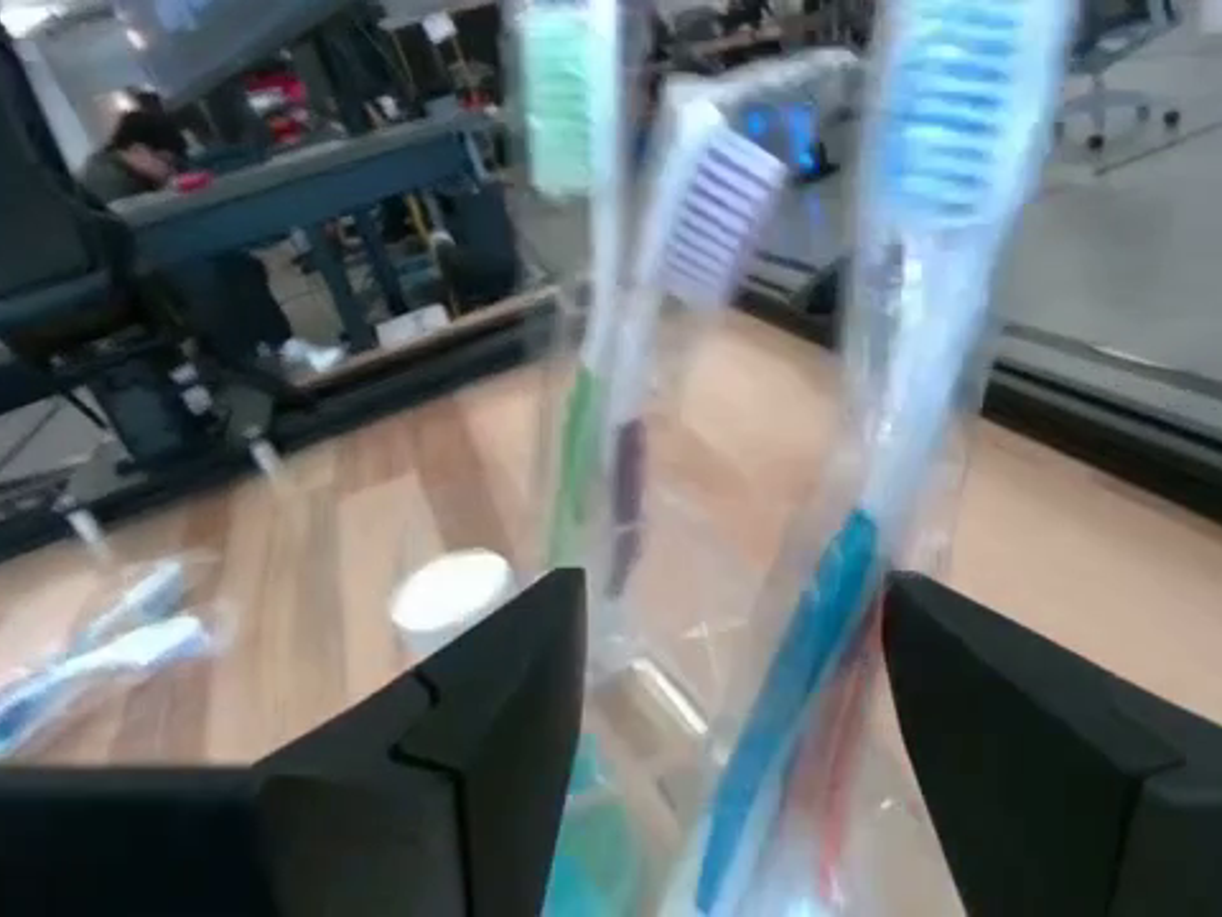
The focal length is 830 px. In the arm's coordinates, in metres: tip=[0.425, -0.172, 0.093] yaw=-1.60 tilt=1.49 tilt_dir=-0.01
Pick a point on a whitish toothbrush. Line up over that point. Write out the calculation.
Whitish toothbrush: at (966, 90)
Going straight down, the gripper lands at: (757, 677)
Offset right in the image ≈ 0.041 m
Offset up in the image ≈ 0.013 m
Image right, in the arm's axes = (cos(yaw), sin(yaw)) = (cos(-1.60), sin(-1.60)) = (-0.029, -1.000)
Image up, in the arm's axes = (-sin(yaw), cos(yaw)) = (1.000, -0.029)
Move = offset right × image right + offset up × image up = 0.041 × (-0.029, -1.000) + 0.013 × (1.000, -0.029) = (0.012, -0.041) m
Goal = tip + move = (0.425, -0.172) + (0.012, -0.041) = (0.437, -0.213) m
Distance to move = √(0.012² + (-0.041)²) = 0.043 m
Lined up before the move (within 0.02 m)? 0.043 ≥ 0.02, so no
